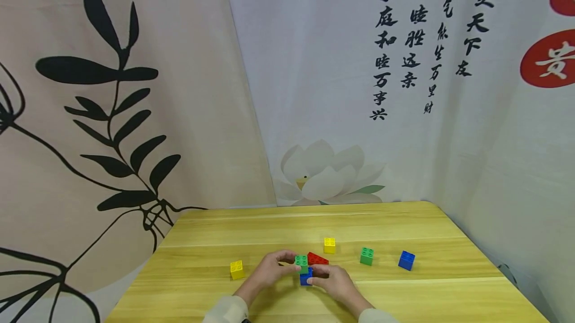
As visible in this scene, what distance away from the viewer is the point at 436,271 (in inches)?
22.53

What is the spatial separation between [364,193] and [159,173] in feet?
2.423

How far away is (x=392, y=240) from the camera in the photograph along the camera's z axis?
2.206 ft

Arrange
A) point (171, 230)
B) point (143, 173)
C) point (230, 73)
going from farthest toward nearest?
point (171, 230) → point (143, 173) → point (230, 73)

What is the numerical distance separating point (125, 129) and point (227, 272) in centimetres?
53.0

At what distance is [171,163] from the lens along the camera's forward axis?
0.728 meters

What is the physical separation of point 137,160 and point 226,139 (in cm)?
26.8

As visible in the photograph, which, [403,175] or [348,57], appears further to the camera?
[403,175]

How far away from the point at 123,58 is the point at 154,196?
44.3 centimetres

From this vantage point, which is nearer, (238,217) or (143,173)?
(143,173)

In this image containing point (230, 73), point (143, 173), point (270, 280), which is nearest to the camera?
point (270, 280)

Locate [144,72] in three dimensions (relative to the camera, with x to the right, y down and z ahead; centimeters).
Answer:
(-38.6, -26.1, 56.4)

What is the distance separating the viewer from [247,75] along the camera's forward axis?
0.568 metres

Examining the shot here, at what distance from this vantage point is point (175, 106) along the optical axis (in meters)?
0.626

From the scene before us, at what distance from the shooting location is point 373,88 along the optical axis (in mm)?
611

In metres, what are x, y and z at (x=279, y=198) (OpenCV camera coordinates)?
(-0.047, 0.158, 0.836)

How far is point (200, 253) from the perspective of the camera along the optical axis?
26.44 inches

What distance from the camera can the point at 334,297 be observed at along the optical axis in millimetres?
477

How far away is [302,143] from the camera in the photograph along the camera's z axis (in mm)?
703

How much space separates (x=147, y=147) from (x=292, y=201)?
532 millimetres

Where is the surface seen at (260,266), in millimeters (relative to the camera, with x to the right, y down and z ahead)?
(-71, 270, 500)

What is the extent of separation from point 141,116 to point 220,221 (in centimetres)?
45.9

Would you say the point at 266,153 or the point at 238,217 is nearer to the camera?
the point at 266,153
